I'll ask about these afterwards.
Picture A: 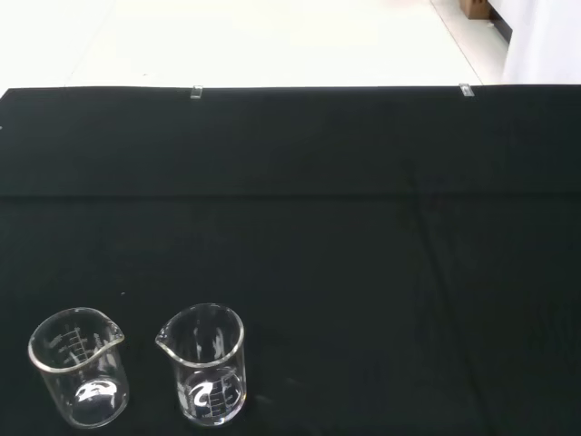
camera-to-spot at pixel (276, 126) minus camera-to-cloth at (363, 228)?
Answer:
~7.5 in
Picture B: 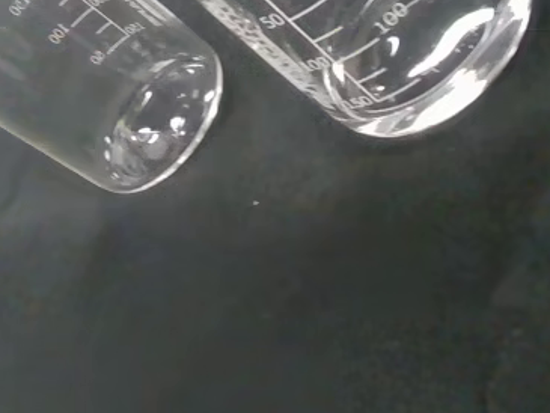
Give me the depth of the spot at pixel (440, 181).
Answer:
~8.7 in
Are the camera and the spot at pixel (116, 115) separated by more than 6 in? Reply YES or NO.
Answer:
YES
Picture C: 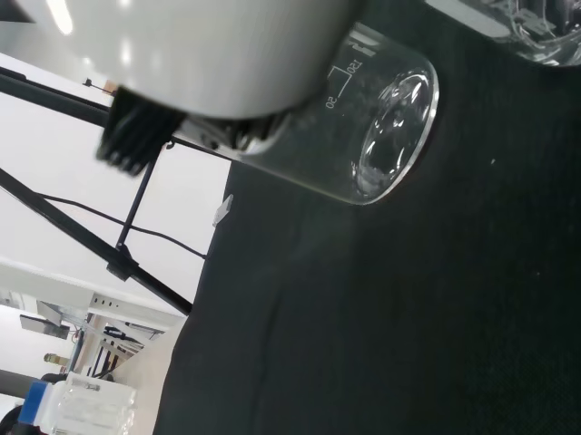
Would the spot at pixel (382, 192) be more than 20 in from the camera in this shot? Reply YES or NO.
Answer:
NO
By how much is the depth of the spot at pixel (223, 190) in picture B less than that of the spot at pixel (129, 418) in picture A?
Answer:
9.4 in
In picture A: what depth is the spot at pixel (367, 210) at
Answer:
~29.5 in
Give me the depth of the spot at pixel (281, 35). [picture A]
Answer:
~106.2 in
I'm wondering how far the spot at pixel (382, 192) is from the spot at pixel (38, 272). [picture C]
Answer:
~80.3 in
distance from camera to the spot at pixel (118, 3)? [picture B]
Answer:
~12.3 in
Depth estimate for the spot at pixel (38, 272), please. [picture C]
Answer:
~78.9 in
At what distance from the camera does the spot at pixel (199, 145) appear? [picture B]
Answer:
~11.7 in
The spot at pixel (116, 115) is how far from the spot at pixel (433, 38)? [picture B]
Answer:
~6.0 in
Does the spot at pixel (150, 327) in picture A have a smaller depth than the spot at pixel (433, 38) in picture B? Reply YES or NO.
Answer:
NO
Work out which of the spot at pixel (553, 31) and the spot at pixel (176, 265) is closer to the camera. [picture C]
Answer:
The spot at pixel (553, 31)
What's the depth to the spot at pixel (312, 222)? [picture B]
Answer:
~9.6 in
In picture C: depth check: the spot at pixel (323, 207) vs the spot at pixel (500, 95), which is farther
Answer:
The spot at pixel (323, 207)
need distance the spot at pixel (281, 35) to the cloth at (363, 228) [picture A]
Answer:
~85.7 in
